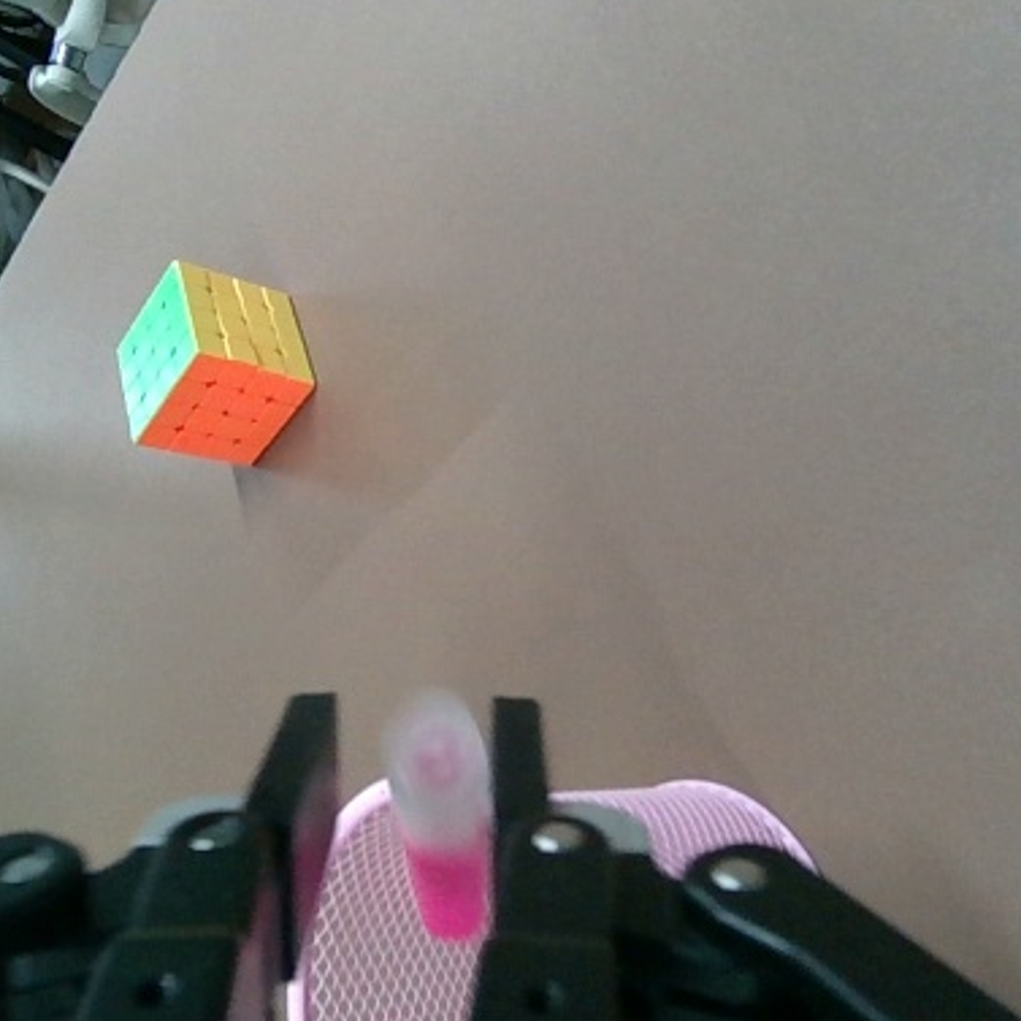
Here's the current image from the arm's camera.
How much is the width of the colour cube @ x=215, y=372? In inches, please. I'd say 3.5 in.
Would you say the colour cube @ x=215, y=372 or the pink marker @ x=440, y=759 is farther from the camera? That's the colour cube.
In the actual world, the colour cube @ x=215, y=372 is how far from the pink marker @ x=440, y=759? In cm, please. Close to 30.9 cm.
